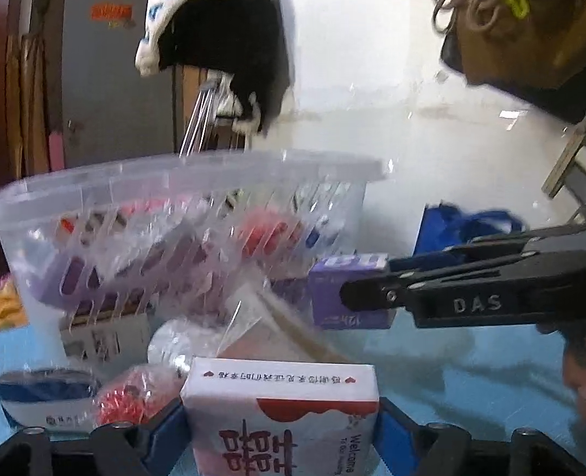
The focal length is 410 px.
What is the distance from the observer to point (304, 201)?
0.914 feet

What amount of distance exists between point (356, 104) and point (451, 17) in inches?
21.38

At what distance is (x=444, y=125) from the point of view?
833 mm

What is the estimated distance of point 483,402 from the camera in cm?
21.3

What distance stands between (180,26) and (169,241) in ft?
3.990

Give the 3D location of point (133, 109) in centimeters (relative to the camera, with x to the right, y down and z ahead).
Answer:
(-104.7, -90.3, 248.5)

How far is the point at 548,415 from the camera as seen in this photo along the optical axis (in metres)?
0.196

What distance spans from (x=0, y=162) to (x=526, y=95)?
2374 millimetres

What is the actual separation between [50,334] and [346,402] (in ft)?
0.648

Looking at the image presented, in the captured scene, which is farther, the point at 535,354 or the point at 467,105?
the point at 467,105

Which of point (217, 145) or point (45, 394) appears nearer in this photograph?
point (45, 394)

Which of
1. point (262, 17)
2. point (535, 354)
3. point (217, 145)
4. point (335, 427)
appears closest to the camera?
point (335, 427)

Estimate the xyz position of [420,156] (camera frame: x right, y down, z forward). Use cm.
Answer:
(29.6, -19.9, 90.7)

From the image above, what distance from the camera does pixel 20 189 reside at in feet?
0.977

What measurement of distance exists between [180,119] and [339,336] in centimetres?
269.6

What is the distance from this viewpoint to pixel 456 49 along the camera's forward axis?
55.2 cm

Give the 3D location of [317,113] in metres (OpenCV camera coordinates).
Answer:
(0.077, -0.399, 1.249)

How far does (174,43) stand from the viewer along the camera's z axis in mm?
1195

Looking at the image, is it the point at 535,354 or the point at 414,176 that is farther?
the point at 414,176

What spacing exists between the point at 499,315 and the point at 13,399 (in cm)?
24.3

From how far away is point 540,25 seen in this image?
0.402 meters

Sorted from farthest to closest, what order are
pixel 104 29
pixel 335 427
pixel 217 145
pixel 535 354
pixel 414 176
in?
1. pixel 104 29
2. pixel 217 145
3. pixel 414 176
4. pixel 535 354
5. pixel 335 427

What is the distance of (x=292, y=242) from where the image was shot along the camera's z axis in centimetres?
28.5
